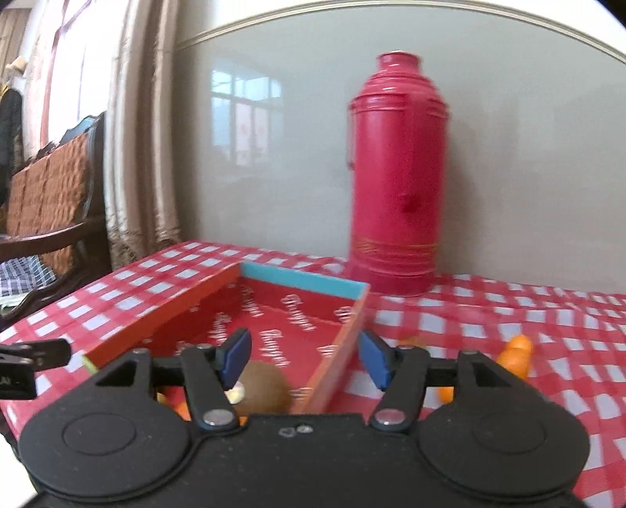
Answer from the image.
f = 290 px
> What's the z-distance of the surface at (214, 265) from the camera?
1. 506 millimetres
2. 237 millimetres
1
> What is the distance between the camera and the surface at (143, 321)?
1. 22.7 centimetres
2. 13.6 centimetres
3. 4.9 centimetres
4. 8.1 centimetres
1
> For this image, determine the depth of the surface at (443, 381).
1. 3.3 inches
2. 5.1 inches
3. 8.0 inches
1
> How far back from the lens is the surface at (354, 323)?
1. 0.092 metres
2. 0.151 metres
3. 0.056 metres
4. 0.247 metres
4
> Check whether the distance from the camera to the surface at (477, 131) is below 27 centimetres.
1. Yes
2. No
2
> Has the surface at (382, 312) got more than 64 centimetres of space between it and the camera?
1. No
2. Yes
1
